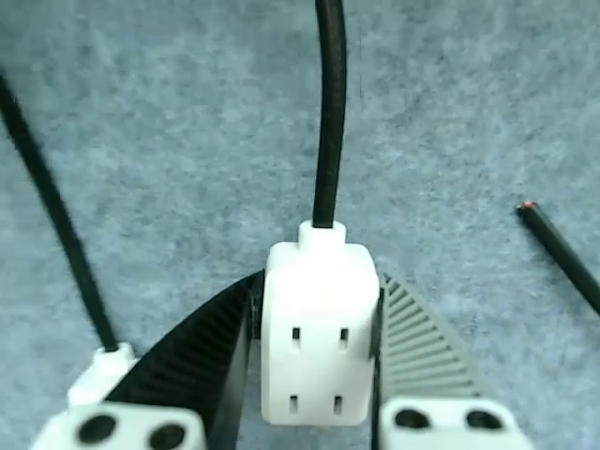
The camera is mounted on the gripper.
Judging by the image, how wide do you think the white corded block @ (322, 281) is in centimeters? 2.8 centimetres.
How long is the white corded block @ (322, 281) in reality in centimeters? 5.5 centimetres.
